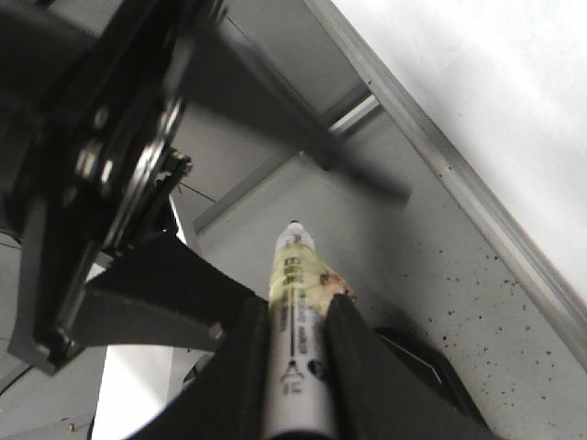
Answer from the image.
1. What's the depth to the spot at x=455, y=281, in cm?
About 106.8cm.
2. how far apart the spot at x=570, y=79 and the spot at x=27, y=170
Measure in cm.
About 18.7cm.
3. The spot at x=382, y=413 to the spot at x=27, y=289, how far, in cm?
About 12.9cm.
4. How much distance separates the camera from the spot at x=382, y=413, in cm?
About 6.6cm.
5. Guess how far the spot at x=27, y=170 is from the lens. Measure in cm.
About 12.7cm.
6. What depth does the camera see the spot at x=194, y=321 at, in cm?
About 14.4cm.
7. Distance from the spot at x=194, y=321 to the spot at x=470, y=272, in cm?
About 101.6cm.
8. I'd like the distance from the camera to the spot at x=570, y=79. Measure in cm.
About 16.9cm.
